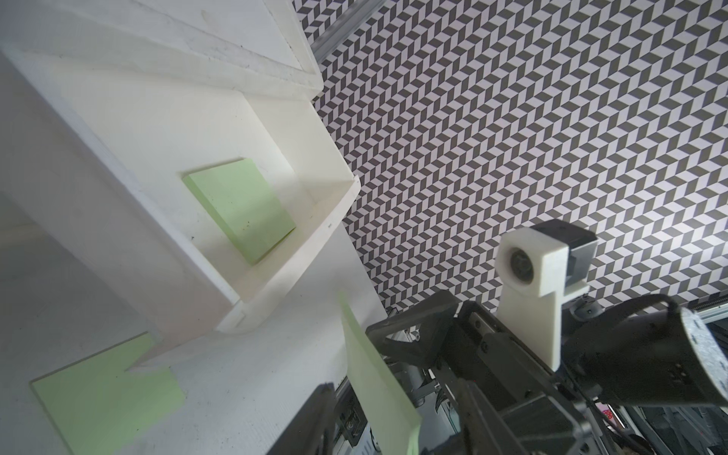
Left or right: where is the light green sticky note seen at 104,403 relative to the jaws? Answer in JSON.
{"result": "left"}
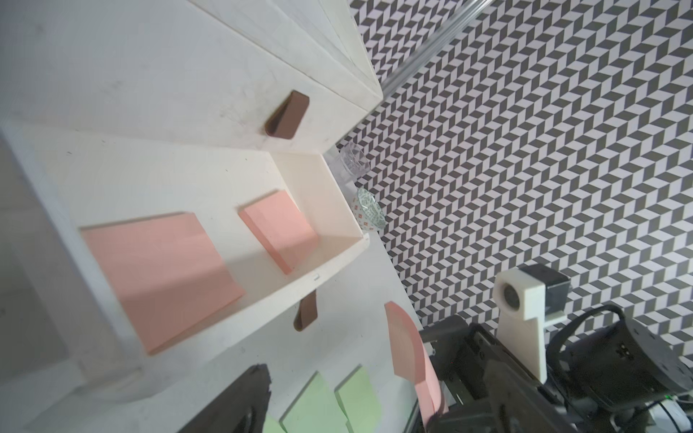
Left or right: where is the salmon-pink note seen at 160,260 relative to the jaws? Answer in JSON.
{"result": "left"}
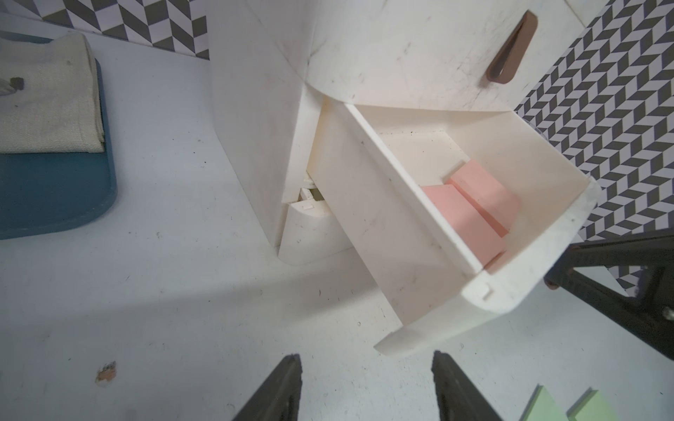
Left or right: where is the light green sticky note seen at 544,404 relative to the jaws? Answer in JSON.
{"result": "right"}
